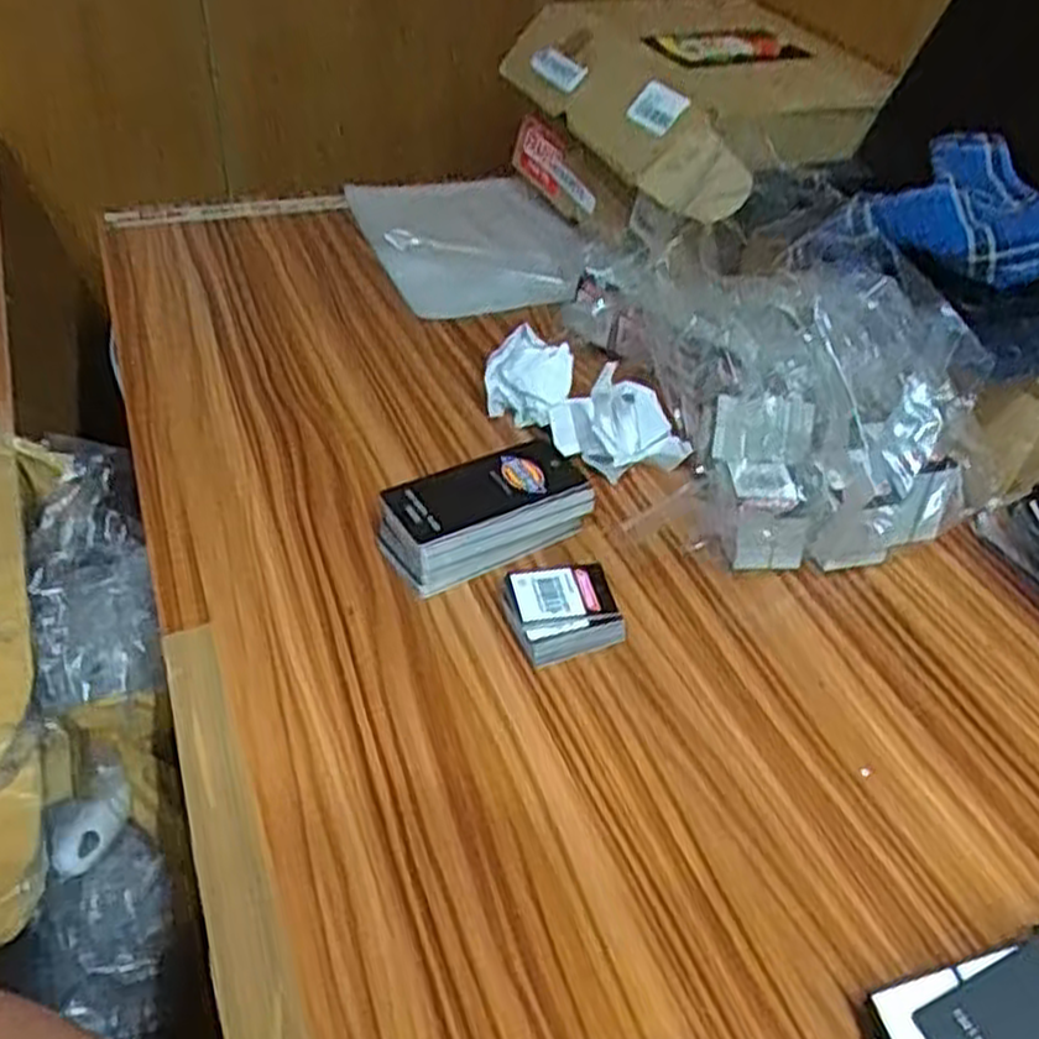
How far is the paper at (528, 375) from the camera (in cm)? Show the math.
Edge pixels: (525, 322), (524, 429)
Actual size ≈ 7.0 cm
Size in pixels = sqrt((525 - 524)^2 + (429 - 322)^2) = 107 px
Focal length ≈ 980 px
Depth = focal length * actual size / size in pixels = 980 * 7.0 / 107 = 64.1 cm
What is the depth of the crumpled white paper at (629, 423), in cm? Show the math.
Edge pixels: (604, 365), (684, 460)
Actual size ≈ 7.7 cm
Size in pixels = sqrt((684 - 604)^2 + (460 - 365)^2) = 124 px
Depth = focal length * actual size / size in pixels = 980 * 7.7 / 124 = 60.9 cm
